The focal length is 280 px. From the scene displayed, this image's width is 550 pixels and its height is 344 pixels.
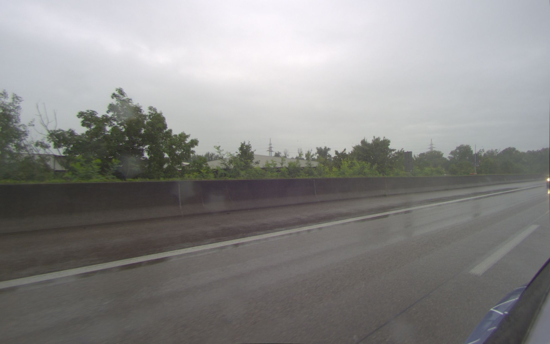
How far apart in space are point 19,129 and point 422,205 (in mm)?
18763

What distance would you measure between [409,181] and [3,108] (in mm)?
23538

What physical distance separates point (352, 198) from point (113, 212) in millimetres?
11373

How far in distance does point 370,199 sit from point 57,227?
43.6 ft

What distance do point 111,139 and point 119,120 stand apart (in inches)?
50.7

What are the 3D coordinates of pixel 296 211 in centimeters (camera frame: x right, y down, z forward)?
(92, 152, 1061)

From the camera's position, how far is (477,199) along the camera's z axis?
576 inches

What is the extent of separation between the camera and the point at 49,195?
722 centimetres

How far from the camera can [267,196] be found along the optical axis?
11762 millimetres

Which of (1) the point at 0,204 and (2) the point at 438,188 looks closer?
(1) the point at 0,204

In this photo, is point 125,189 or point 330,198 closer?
point 125,189

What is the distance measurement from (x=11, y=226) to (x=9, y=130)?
28.5 ft

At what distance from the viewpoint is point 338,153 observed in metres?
30.9

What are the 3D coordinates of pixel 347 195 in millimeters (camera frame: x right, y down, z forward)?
(4041, 1348, 15004)

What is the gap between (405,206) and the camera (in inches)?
466

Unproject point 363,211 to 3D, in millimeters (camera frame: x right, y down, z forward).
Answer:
(3346, 1509, 10324)

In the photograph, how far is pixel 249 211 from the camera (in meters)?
10.5

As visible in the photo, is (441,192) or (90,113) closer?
(90,113)

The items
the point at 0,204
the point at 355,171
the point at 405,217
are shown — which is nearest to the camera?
the point at 0,204

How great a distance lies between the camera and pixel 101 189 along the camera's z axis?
7.97m

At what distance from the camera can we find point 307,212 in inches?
406

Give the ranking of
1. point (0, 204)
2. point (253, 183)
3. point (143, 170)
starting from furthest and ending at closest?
1. point (143, 170)
2. point (253, 183)
3. point (0, 204)

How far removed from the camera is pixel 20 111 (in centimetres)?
1353
